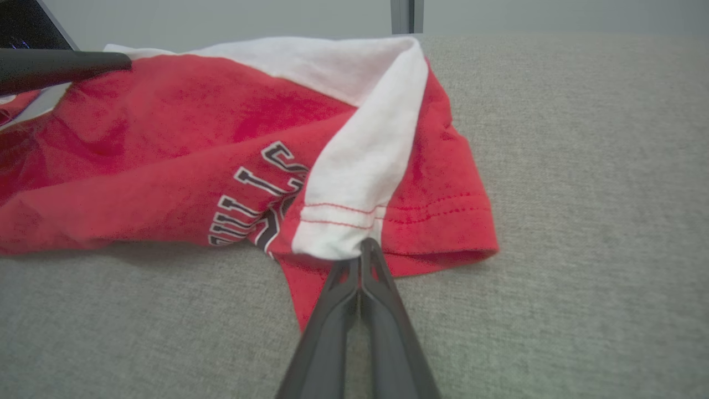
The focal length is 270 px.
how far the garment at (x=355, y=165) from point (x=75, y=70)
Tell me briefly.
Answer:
Around 18.6 centimeters, point to point.
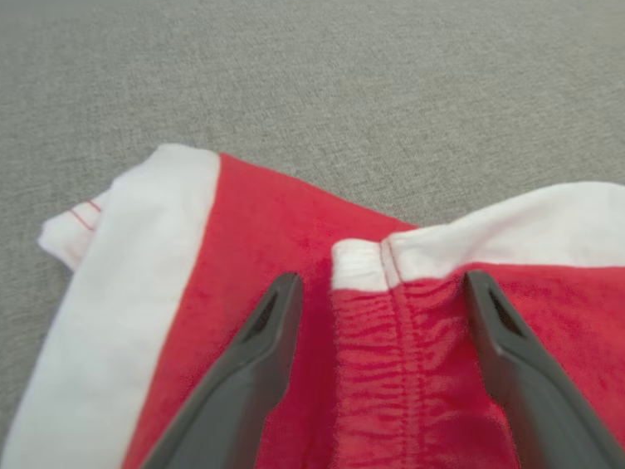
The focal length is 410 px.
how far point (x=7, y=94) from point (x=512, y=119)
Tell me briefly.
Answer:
Around 21.0 centimeters, point to point.
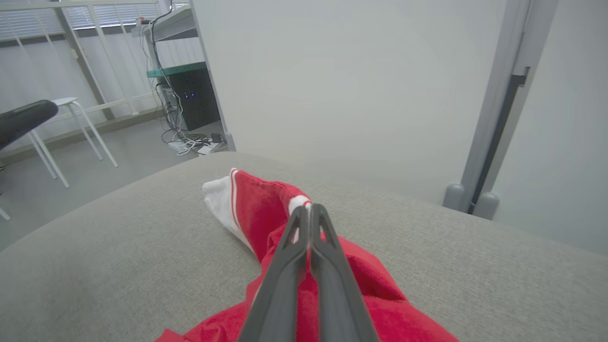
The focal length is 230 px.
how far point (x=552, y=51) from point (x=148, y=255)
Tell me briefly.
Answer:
Around 67.0 centimeters, point to point.
